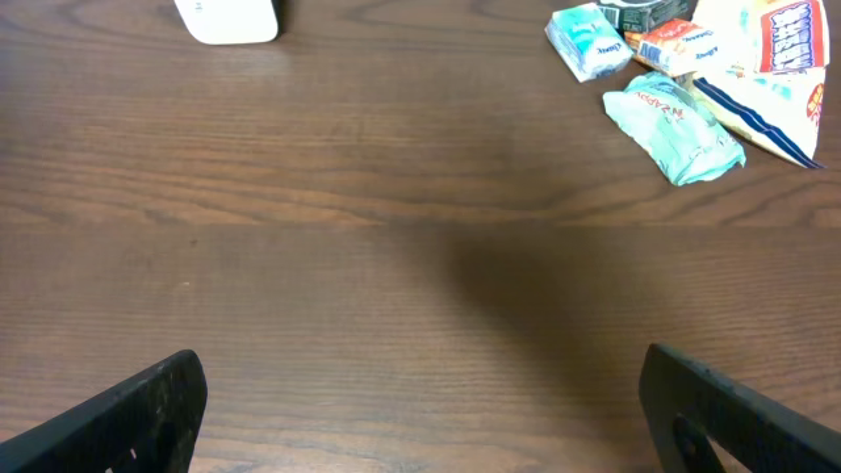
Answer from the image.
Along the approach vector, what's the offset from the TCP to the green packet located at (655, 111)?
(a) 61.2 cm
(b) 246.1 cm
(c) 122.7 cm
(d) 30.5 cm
d
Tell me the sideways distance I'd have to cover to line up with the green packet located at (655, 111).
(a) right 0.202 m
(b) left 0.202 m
a
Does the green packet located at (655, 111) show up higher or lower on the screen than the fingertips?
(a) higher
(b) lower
a
